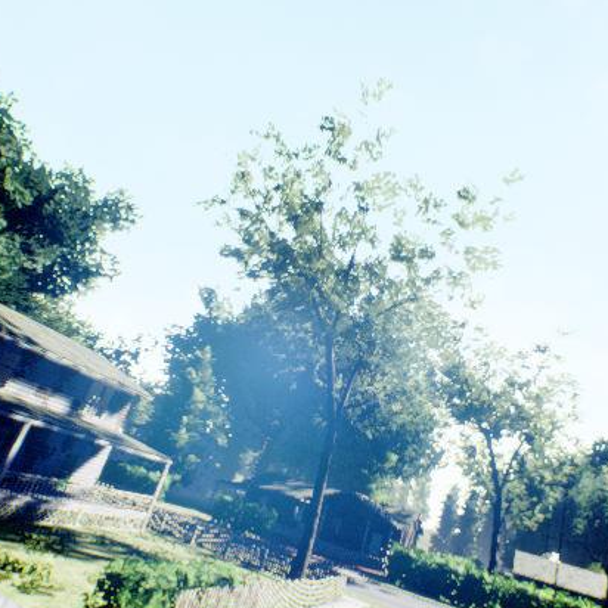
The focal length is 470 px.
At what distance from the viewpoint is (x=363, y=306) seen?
2409cm

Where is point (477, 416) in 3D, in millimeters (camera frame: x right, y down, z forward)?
(18730, 12303, 47911)

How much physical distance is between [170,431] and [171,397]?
400 centimetres

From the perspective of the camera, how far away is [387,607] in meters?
24.9

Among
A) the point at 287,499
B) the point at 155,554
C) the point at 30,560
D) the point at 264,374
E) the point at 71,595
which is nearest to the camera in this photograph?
the point at 71,595

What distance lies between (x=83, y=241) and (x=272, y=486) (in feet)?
112

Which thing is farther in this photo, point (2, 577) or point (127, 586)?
point (2, 577)

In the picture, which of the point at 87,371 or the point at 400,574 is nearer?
the point at 87,371

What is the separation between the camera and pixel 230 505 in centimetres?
4718

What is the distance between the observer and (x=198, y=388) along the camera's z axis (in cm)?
5802

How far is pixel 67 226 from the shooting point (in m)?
47.5

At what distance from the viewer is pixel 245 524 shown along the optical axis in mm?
44127

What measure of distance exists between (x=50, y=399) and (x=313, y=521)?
16.8 meters

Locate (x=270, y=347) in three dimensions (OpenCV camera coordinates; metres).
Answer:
(-4.50, 6.91, 70.45)

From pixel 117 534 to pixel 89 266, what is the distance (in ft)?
90.7

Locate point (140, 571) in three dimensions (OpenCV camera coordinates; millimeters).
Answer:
(-3771, 6349, 11003)

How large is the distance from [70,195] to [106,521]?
3623cm

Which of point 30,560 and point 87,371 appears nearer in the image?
point 30,560

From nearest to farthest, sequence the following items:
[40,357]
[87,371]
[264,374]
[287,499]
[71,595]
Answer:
[71,595], [40,357], [87,371], [287,499], [264,374]

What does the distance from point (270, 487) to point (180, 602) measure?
4628cm

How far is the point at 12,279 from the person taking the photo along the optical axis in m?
39.3

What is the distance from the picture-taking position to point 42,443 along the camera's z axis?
28290 mm

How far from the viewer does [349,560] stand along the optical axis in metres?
44.3
